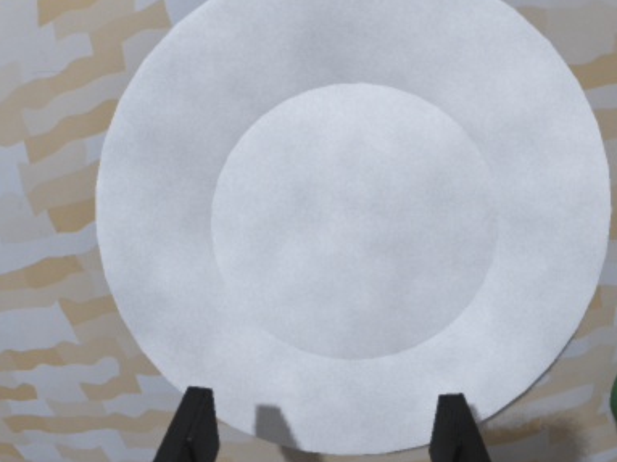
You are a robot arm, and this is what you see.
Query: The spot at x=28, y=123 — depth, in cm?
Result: 14.9
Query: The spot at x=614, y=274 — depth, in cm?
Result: 15.0
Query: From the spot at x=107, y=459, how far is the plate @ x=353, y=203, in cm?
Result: 17.6
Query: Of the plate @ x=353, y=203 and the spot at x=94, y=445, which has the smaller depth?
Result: plate @ x=353, y=203
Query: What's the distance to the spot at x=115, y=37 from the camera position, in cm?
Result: 13.8
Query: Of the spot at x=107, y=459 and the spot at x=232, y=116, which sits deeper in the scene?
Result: spot at x=107, y=459
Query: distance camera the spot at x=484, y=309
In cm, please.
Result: 15.1
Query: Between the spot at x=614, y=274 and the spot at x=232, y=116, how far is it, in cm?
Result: 15.2
